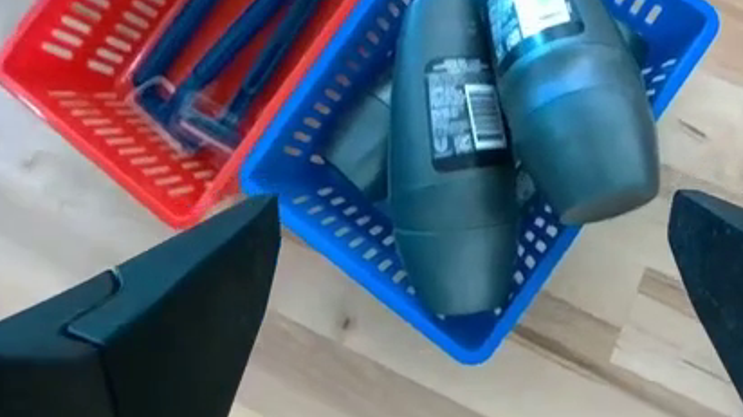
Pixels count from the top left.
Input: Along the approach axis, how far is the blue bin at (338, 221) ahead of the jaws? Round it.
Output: 4 inches
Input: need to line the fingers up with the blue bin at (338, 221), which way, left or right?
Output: left
